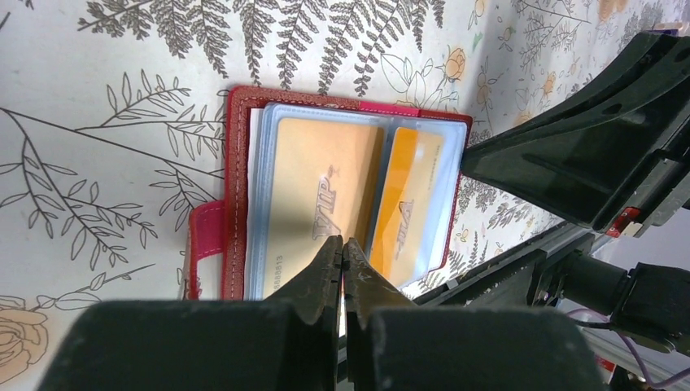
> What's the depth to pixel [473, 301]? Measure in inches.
I'd say 12.4in.
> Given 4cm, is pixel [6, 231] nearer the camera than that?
No
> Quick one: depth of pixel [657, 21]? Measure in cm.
43.6cm.
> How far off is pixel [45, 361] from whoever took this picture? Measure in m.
Looks like 0.109m.
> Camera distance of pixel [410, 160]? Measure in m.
That's 0.183m.
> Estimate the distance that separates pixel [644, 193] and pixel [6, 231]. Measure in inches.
My estimate is 10.4in.
